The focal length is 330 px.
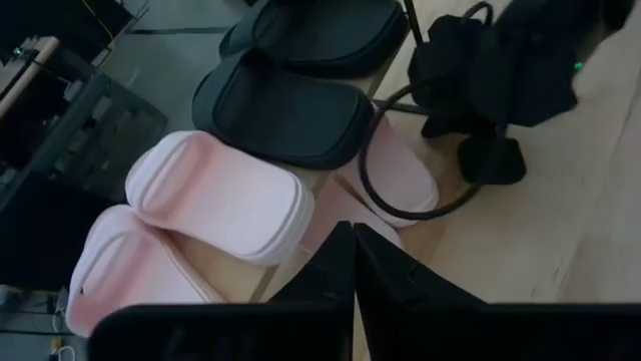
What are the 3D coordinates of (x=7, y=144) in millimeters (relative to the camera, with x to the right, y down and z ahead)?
(-2240, -277, 2281)

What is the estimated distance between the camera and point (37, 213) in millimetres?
1788

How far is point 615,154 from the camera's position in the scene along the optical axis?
1.007 feet

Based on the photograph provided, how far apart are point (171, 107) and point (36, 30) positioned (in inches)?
84.75

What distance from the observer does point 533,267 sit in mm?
297

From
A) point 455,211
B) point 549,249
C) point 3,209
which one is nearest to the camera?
point 549,249

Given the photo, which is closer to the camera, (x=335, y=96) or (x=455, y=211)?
(x=335, y=96)

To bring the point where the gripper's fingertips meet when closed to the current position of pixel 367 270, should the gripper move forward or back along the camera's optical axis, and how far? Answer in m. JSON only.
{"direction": "back", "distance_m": 0.028}

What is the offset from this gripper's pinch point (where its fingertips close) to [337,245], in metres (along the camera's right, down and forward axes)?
(-0.006, -0.003, -0.024)

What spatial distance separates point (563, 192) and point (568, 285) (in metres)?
0.089

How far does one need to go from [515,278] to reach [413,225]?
0.365ft

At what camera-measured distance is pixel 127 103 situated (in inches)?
96.04

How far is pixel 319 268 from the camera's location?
0.236 feet

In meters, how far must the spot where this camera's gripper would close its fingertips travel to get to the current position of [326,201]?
0.308

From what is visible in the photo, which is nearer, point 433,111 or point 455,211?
point 433,111

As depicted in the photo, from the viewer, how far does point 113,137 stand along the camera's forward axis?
8.972 feet

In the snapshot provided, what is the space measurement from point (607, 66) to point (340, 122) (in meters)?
0.325

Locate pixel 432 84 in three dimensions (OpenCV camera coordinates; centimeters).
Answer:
(9.6, -8.7, 28.5)

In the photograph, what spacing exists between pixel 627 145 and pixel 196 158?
0.408m

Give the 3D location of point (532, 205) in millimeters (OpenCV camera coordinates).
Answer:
(208, 21, 319)

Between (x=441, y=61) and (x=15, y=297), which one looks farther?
(x=15, y=297)

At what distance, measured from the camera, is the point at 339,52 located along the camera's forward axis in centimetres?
28.5

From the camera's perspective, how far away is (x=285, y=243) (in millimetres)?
234

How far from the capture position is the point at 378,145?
42.0cm

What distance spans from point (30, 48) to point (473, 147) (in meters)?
2.709

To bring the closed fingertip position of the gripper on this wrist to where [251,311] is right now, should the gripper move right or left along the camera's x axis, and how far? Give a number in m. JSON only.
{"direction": "left", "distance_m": 0.018}

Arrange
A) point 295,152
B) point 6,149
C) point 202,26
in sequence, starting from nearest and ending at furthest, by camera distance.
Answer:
1. point 295,152
2. point 6,149
3. point 202,26
